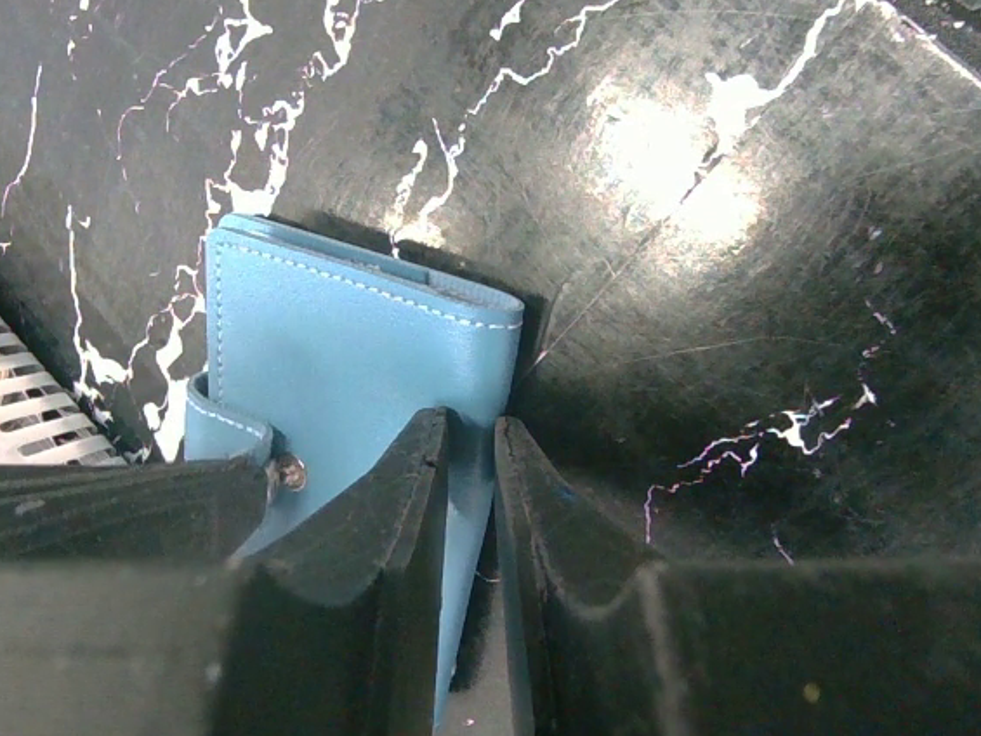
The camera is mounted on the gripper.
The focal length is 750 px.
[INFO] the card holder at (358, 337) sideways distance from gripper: left: 2.2 centimetres
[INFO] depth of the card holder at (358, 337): 15.2 centimetres
